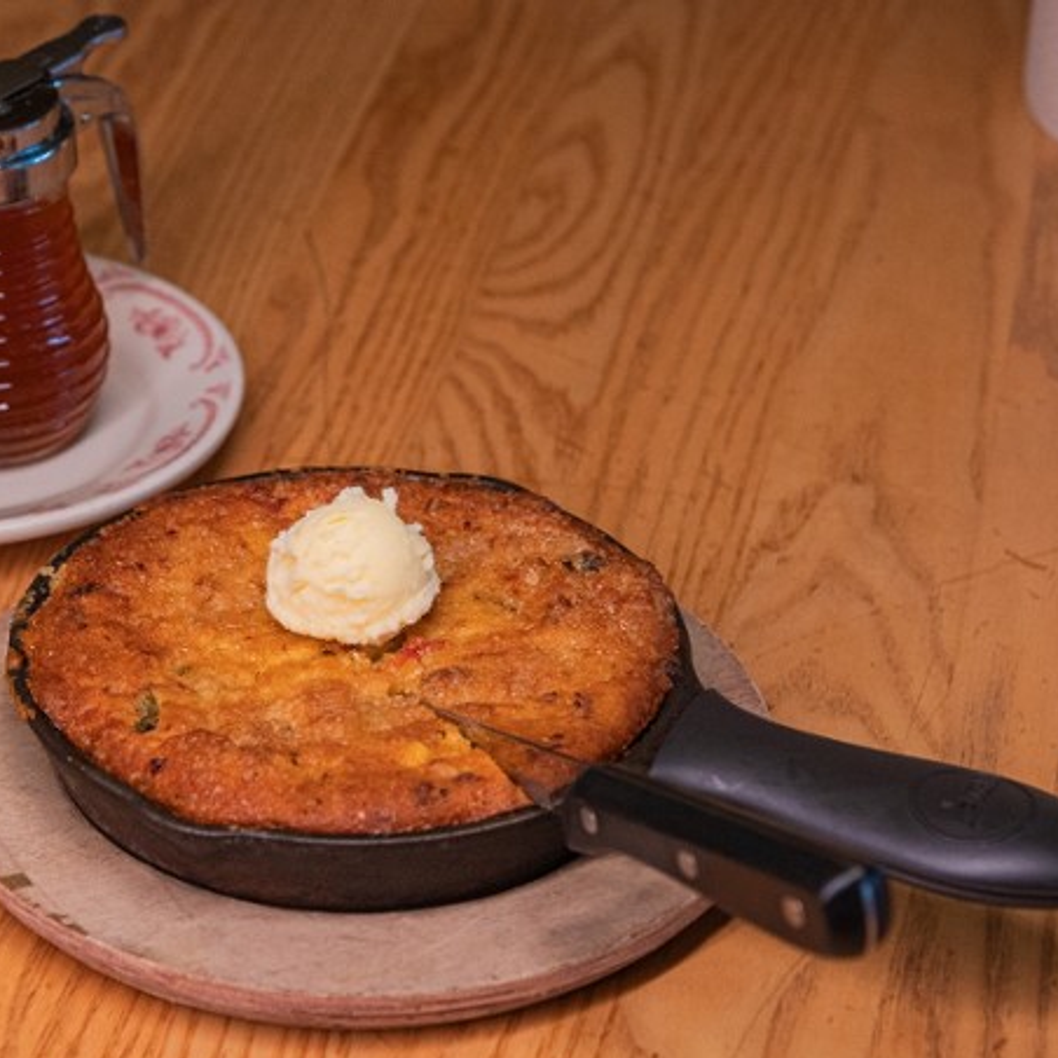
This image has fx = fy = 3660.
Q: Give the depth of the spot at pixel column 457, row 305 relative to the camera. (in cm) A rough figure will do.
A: roughly 113 centimeters
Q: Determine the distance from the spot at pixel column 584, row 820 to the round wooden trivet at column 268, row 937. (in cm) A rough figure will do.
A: roughly 8 centimeters
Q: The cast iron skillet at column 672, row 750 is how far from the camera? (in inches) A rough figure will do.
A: roughly 33 inches
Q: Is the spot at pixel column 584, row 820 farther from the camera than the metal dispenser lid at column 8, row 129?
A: no
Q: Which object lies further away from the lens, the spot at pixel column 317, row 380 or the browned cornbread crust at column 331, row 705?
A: the spot at pixel column 317, row 380
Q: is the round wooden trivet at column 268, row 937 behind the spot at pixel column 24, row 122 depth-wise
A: no
